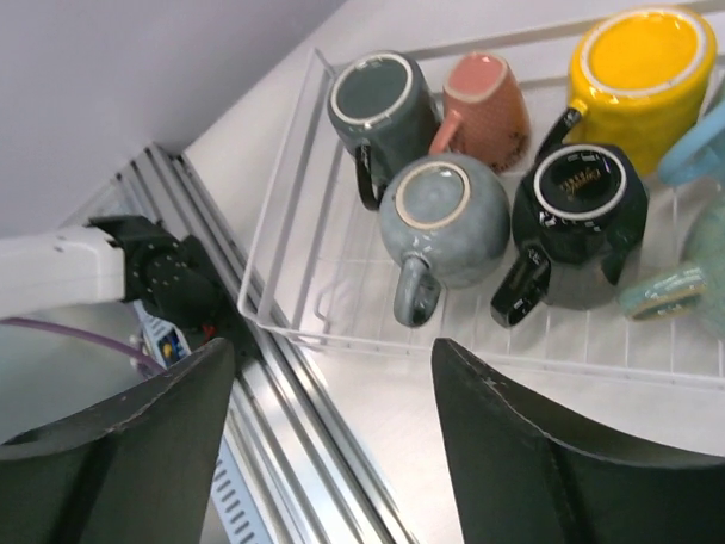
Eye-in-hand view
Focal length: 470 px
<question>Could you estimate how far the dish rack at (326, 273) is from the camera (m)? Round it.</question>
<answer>0.50 m.</answer>
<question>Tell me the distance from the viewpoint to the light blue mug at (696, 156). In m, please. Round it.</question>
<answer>0.31 m.</answer>
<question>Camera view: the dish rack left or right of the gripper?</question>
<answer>Left.</answer>
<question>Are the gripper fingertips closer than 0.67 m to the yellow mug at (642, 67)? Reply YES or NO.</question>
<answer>YES.</answer>
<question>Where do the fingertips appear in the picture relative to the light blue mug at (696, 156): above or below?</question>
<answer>Below.</answer>
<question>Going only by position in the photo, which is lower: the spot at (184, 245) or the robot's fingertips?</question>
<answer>The robot's fingertips.</answer>
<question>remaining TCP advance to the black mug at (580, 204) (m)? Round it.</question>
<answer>0.12 m.</answer>
